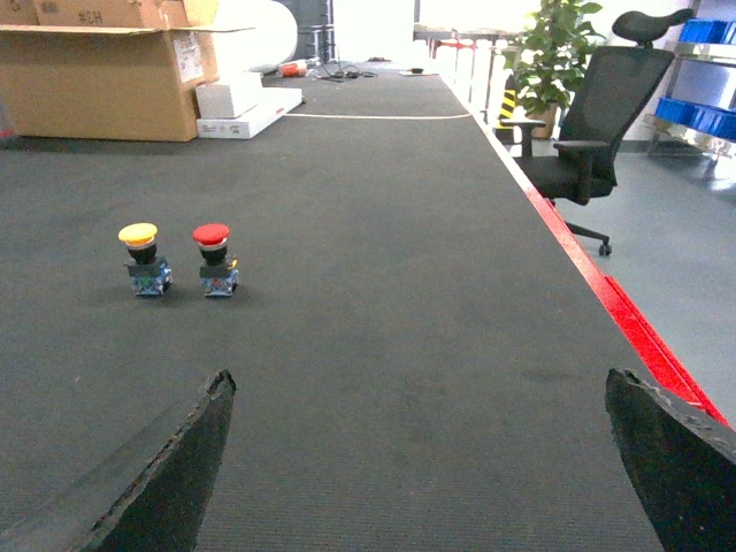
more remote of point (197,37) and point (105,247): Point (197,37).
distance camera to point (383,389): 41 centimeters.
point (33,23) camera distance: 107 centimeters.
sensor-to-point (437,198) distance: 84 centimeters.
